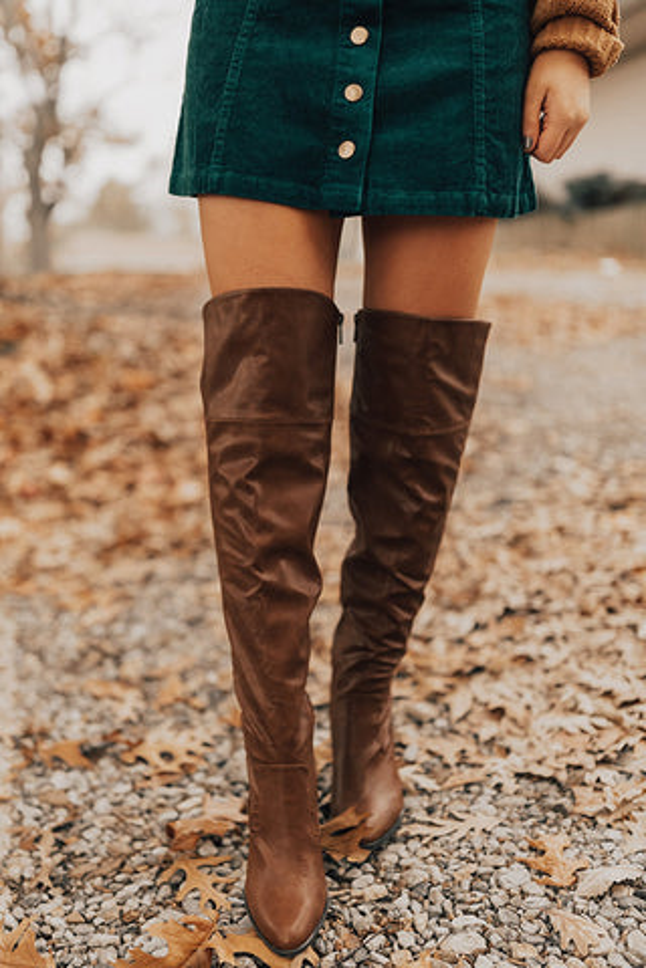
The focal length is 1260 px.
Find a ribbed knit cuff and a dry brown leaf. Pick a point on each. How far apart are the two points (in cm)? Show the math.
Ribbed knit cuff: pixel (580, 41), depth ≈ 126.2 cm
Dry brown leaf: pixel (455, 825), depth ≈ 153.3 cm
Offset across the image ≈ 86.9 cm
Depth offset = 153.3 - 126.2 = 27.1 cm
Straight-line distance = √(offset across the image² + depth offset²) = √(86.9² + 27.1²) = 91.0 cm
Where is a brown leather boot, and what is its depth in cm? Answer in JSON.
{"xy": [273, 571], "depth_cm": 132.1}
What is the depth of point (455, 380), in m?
1.408
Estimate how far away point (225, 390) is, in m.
1.308
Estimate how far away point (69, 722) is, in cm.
187.8
